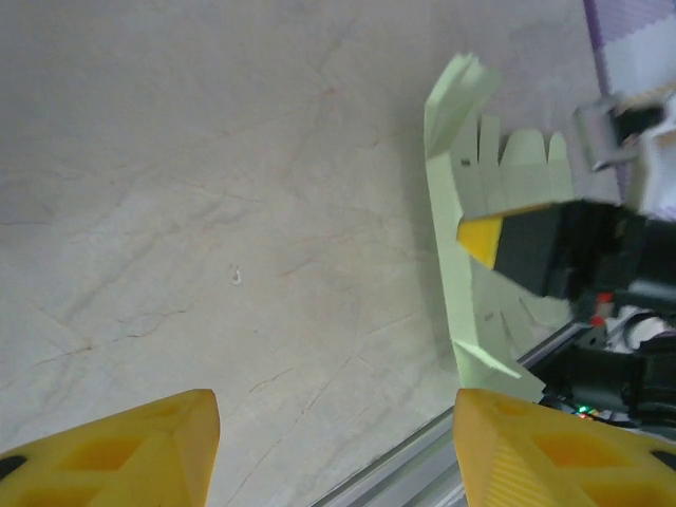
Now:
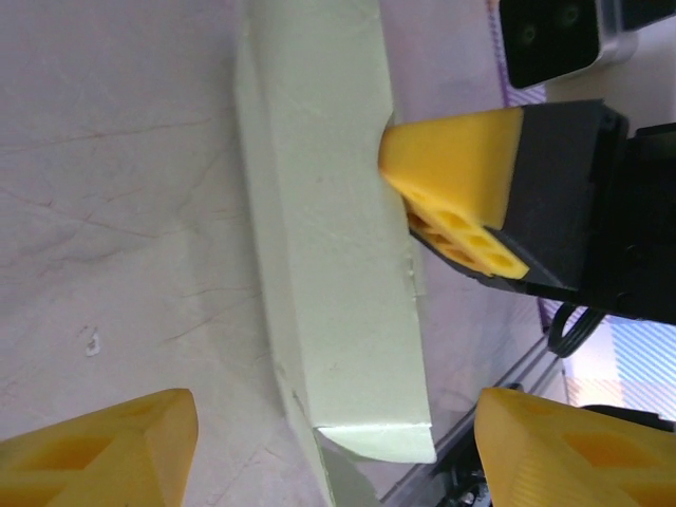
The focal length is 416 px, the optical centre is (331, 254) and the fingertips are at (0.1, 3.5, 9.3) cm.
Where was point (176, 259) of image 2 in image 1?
[283, 216]
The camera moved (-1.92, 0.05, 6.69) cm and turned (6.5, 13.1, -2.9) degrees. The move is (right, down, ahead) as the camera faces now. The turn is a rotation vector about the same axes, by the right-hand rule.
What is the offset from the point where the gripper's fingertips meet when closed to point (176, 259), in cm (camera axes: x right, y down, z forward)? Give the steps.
Same point in image 1: (283, 216)
Lens distortion: small
Corrected for the turn = (283, 216) rotated by (-6.5, -13.1, 2.9) degrees = (184, 258)
Disparity in x = 184 − 176 = 8 px, too small to triangulate
Depth by eye ≈ 20.5 cm
Right of the camera = (x − centre x) × depth / focal length = (176 − 331) × 20.5 / 416 = -7.6 cm
Down from the camera = (y − centre y) × depth / focal length = (259 − 254) × 20.5 / 416 = 0.2 cm
From the fingertips = (right, down, depth) − fingertips = (-7.6, 0.2, 20.5) − (0.1, 3.5, 9.3) = (-7.7, -3.3, 11.2) cm
Is that point where the fingertips would close? no
